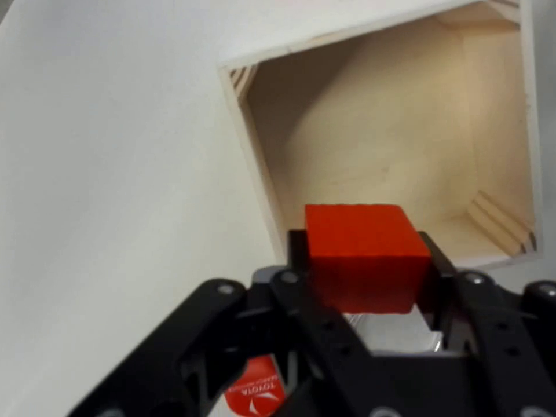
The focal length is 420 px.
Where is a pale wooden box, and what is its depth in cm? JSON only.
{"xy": [383, 110], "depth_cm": 24.7}
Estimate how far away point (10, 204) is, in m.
0.268
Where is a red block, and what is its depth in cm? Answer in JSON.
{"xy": [370, 258], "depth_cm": 14.0}
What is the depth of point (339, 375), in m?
0.079
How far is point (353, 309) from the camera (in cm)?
15.0
